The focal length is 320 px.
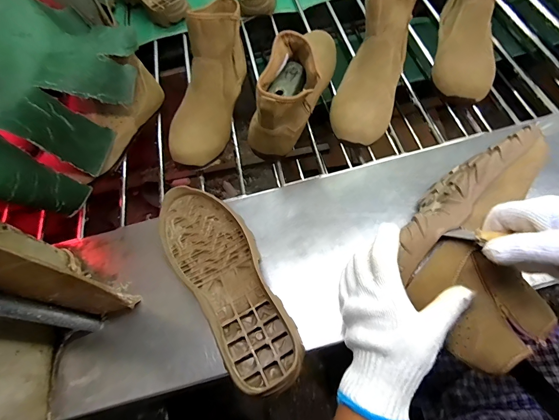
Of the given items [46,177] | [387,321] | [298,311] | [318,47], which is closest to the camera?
[387,321]

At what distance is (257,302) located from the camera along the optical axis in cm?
40.9

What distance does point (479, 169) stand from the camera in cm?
35.9

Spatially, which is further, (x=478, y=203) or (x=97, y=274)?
(x=97, y=274)

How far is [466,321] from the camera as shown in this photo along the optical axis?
343 millimetres

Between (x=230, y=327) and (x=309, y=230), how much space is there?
16.8 centimetres

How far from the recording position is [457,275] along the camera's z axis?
341mm

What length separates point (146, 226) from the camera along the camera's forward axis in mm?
512

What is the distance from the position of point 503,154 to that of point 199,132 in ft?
1.435

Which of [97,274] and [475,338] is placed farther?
[97,274]

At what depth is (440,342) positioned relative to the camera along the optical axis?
1.008ft

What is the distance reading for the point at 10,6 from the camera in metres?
0.471

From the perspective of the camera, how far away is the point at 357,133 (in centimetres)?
50.5

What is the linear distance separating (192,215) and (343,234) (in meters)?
0.226

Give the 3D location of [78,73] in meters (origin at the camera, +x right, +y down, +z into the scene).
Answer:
(-0.298, -0.203, 0.479)

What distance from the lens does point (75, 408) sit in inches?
15.59

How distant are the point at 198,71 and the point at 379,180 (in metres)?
0.360

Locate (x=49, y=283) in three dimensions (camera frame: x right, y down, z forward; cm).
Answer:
(-22.9, 7.3, 33.0)

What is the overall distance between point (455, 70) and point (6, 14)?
27.24 inches

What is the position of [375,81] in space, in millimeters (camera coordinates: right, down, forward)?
(160, -213, 521)

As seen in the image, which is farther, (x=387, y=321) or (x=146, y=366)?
(x=146, y=366)

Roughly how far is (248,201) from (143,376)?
271 mm

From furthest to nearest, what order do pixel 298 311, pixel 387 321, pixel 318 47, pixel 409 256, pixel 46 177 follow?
pixel 318 47
pixel 46 177
pixel 298 311
pixel 409 256
pixel 387 321
